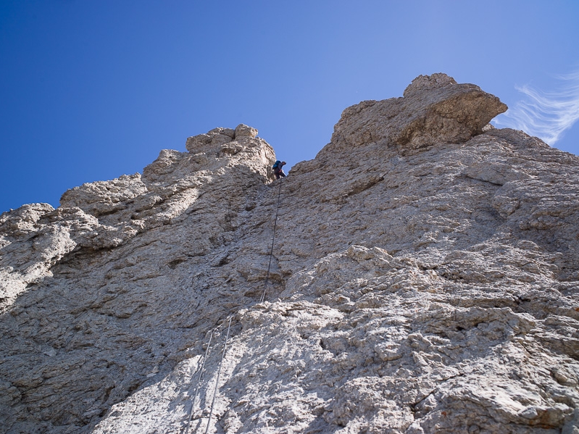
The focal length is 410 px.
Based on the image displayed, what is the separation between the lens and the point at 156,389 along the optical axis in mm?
5886

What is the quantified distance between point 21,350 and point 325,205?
7.37 meters

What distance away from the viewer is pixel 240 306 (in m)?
7.93

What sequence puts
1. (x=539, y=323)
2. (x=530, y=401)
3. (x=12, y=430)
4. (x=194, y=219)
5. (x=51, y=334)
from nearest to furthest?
1. (x=530, y=401)
2. (x=539, y=323)
3. (x=12, y=430)
4. (x=51, y=334)
5. (x=194, y=219)

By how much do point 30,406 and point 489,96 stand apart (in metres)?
12.8

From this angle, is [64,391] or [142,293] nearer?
[64,391]

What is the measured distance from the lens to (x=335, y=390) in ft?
14.9

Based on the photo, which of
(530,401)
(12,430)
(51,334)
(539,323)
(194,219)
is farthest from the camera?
(194,219)

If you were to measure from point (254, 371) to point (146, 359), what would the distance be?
2861mm

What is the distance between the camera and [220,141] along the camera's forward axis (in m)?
15.9

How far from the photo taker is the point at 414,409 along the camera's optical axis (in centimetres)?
396

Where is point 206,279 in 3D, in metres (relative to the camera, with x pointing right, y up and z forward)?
(-1.85, -1.39, 9.00)

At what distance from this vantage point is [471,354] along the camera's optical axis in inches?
177

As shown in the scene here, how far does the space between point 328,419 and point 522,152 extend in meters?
7.82

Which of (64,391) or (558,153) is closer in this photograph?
(64,391)

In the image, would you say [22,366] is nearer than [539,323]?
No

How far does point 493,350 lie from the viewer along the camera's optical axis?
438 cm

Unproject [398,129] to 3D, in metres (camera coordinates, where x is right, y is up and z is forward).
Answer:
(3.12, 2.52, 11.75)

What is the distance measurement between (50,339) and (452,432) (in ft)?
25.5

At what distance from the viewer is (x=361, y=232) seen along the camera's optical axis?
8.62m

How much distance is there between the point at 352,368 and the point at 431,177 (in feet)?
18.7

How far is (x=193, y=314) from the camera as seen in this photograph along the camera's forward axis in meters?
8.02

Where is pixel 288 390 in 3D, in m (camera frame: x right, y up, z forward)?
(-0.02, -2.05, 4.78)
